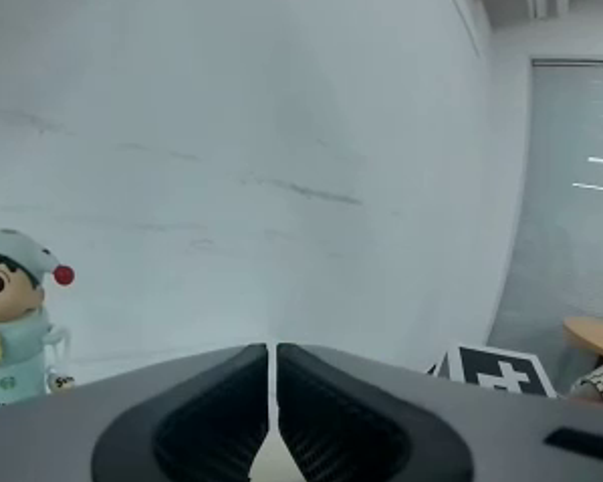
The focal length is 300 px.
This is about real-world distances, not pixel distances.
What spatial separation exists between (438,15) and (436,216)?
84.0 cm

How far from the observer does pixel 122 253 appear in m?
0.377

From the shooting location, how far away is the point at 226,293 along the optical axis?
1.756ft

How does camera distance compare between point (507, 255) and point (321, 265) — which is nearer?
point (321, 265)

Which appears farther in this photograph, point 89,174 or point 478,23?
point 478,23

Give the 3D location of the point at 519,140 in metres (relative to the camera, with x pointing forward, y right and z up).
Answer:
(1.727, 1.445, 0.620)

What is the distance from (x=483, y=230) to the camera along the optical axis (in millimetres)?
1862

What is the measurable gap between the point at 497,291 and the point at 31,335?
2191mm

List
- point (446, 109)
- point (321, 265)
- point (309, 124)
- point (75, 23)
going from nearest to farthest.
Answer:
point (75, 23) < point (309, 124) < point (321, 265) < point (446, 109)

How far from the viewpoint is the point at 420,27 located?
0.879 metres

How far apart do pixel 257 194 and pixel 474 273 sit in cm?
184.3

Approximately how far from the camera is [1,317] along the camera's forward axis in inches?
5.51

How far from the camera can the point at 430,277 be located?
1380 mm

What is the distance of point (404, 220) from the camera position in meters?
1.024

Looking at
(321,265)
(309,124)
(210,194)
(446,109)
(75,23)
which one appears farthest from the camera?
(446,109)

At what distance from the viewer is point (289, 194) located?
1.939 feet

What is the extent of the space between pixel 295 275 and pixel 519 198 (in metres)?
1.799

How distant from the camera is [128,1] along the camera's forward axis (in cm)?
28.2

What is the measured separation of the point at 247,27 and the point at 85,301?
492mm

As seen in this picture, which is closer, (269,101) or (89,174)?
(89,174)

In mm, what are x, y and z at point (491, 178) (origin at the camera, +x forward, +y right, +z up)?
(1835, 1258, 384)

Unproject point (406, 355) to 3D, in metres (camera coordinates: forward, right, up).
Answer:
(1.405, 0.500, -0.550)

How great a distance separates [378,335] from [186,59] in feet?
3.393
